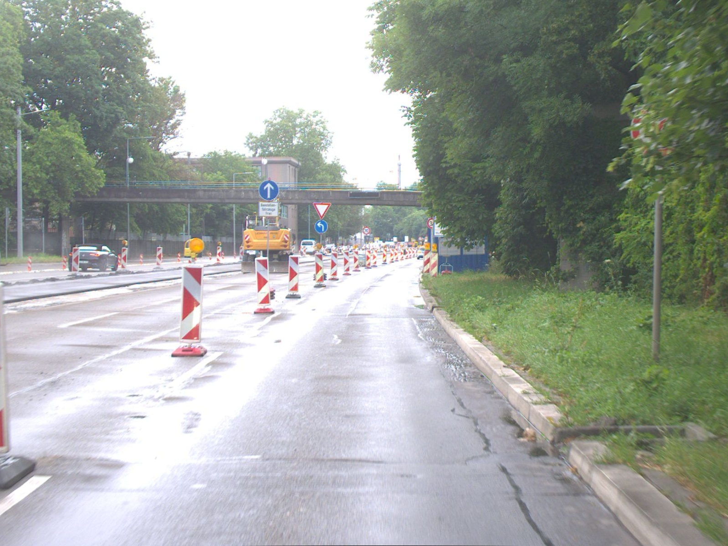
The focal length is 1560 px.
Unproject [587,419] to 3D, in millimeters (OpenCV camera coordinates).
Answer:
(1736, 1131, 12094)

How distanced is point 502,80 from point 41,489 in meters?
26.7

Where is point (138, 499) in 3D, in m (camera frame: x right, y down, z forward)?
(-1.37, 1.37, 9.48)

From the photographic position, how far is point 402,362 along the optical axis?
2011 cm

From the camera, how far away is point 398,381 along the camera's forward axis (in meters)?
17.9

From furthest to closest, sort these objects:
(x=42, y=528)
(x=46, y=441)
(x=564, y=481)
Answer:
(x=46, y=441)
(x=564, y=481)
(x=42, y=528)

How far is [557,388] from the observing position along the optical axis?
15.1 meters

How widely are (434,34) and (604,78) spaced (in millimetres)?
3728

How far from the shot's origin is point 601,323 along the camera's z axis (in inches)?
819

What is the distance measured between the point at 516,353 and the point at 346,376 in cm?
276

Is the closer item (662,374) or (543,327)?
(662,374)

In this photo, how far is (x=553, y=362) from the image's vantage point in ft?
54.3

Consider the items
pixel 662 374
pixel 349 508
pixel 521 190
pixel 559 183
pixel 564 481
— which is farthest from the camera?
pixel 521 190

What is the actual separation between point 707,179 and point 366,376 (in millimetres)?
9503

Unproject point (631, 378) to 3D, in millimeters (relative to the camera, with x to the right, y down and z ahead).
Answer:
(2515, 988, 14641)

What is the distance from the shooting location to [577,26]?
30.9 m

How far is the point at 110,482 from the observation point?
32.6 feet

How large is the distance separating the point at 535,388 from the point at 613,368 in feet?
3.25

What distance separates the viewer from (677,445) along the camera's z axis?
10026mm

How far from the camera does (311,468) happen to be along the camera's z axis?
1065cm

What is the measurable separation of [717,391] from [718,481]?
3870mm

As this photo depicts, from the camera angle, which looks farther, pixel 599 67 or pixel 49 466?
pixel 599 67

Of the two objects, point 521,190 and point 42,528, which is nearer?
point 42,528
